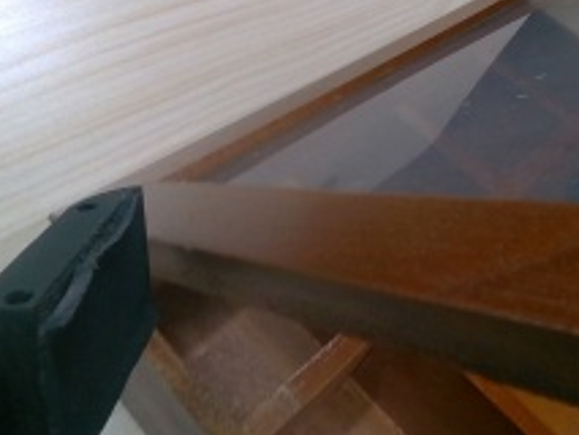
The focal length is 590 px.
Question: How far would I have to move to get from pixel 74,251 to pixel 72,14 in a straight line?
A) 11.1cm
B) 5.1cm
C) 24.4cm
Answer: C) 24.4cm

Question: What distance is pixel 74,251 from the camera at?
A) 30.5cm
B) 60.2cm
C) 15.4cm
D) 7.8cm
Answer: D) 7.8cm

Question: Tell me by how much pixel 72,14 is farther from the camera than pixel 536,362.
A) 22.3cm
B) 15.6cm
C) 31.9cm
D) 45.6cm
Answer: A) 22.3cm

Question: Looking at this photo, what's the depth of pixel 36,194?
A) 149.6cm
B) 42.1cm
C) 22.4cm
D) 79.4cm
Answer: C) 22.4cm

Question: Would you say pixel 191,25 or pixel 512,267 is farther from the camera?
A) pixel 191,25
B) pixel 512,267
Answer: A) pixel 191,25

